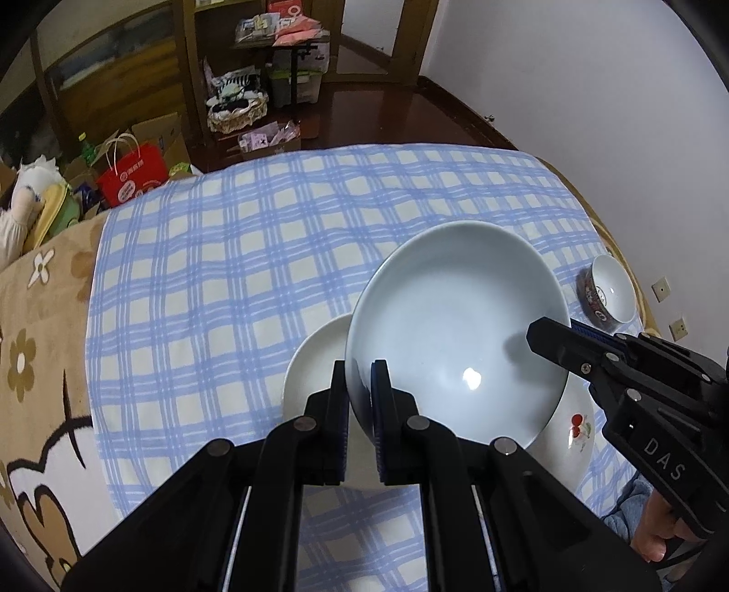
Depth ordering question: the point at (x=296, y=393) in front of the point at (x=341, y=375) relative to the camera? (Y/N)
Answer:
N
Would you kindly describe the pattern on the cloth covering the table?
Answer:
Blue and white checks
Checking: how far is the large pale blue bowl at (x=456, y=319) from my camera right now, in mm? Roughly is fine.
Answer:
150
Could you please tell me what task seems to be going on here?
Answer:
The gripper appears to be moving a dish above a table with other dishes on it.
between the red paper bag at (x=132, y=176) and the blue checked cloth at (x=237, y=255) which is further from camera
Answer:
red paper bag
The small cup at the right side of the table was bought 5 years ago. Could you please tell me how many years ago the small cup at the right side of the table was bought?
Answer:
The small cup was bought 5 years ago.
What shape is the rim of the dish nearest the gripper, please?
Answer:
Round
